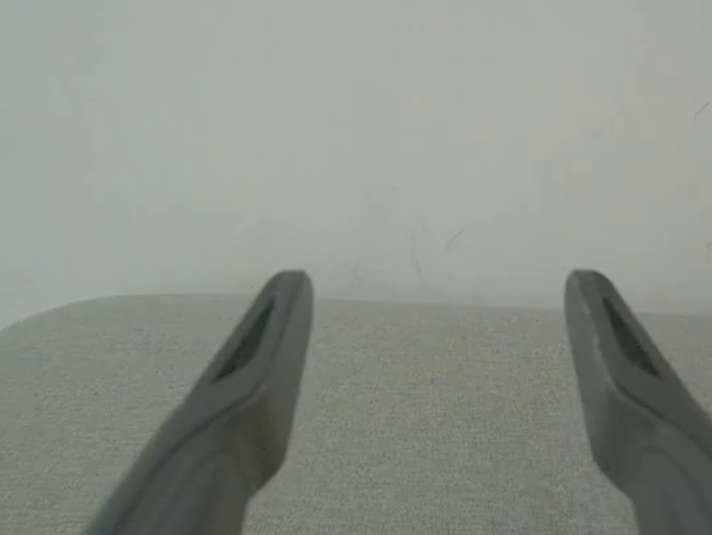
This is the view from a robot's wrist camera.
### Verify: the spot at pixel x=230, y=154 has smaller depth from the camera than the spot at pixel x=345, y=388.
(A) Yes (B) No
B

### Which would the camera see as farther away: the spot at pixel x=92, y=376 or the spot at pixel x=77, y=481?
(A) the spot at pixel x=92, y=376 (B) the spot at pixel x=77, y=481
A

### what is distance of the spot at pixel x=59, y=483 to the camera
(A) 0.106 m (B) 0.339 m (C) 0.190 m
B

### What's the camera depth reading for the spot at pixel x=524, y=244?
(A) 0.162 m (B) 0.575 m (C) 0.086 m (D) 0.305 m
B

